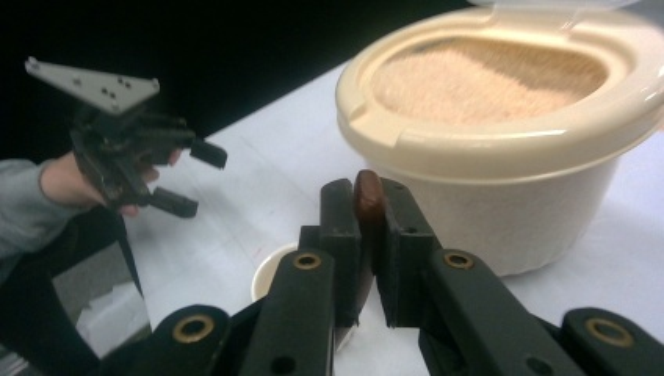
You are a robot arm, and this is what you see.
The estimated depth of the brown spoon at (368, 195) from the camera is 94 millimeters.
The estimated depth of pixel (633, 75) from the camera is 173 millimeters.
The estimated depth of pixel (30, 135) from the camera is 939 millimeters.
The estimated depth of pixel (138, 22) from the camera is 929 millimeters.
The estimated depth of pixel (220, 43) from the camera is 1042 millimeters.
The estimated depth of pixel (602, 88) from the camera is 176 millimeters.
